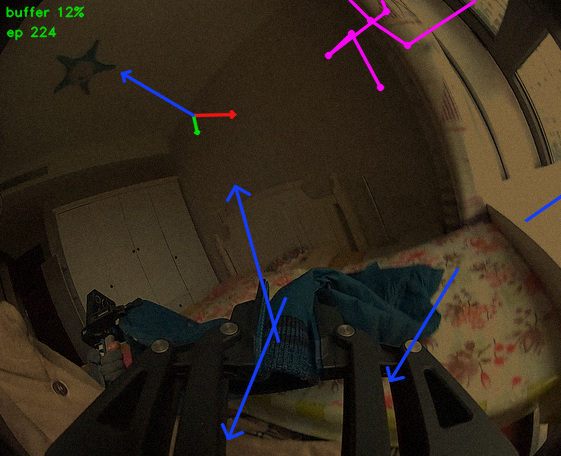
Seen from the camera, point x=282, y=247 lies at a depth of 1.89 m.
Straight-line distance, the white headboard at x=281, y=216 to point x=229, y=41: 1.75 m.
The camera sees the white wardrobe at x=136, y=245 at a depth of 2.09 m.
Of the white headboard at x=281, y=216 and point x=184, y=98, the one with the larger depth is point x=184, y=98.
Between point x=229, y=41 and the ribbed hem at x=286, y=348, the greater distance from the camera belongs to point x=229, y=41.
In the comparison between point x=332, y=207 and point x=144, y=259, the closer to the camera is point x=332, y=207.
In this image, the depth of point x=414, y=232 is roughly 1.19 m.
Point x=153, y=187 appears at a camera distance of 2.41 m.
